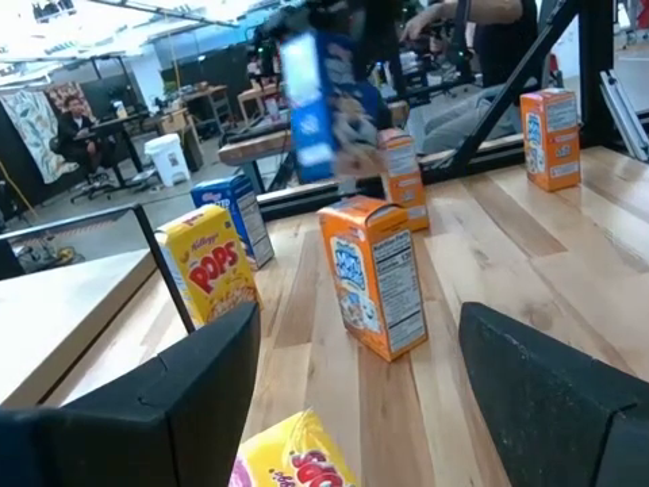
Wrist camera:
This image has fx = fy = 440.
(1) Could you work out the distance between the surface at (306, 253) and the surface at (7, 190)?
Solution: Roughly 4.48 m in a straight line.
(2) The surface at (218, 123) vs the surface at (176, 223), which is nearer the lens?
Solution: Looks like the surface at (176, 223).
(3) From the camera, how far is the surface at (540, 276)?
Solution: I'd say 0.42 m.
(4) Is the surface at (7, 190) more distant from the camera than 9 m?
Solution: Nope.
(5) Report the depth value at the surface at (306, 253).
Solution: Looks like 0.61 m.
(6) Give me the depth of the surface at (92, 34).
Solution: Close to 4.17 m.
